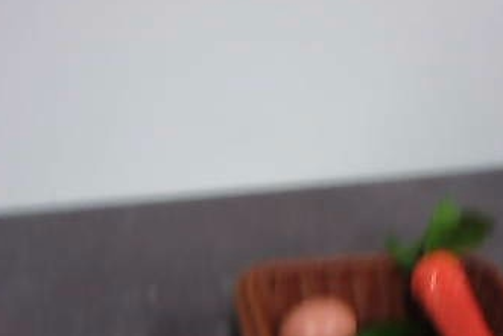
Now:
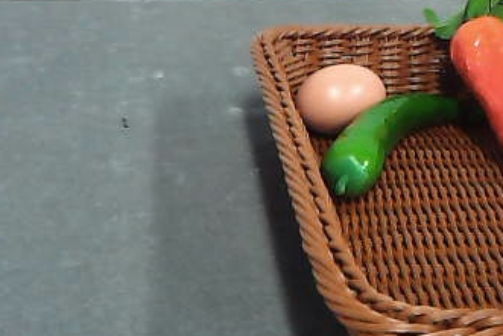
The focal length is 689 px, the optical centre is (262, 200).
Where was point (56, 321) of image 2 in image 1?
out of view
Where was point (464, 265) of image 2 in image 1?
out of view
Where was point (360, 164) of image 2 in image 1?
out of view
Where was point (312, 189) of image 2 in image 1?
out of view
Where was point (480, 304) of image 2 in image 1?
out of view
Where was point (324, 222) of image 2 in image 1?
out of view
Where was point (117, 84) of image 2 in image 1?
[115, 307]
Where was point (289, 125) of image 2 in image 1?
out of view
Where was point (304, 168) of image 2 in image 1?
out of view
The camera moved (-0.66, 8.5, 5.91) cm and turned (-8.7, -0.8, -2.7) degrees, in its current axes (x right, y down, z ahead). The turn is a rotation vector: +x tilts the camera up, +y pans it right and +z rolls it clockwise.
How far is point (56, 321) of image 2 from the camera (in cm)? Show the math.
Match in image 1: out of view, so can't triangulate
Estimated depth ≈ 30.8 cm
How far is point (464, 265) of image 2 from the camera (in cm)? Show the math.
Match in image 1: out of view, so can't triangulate
Estimated depth ≈ 33.5 cm
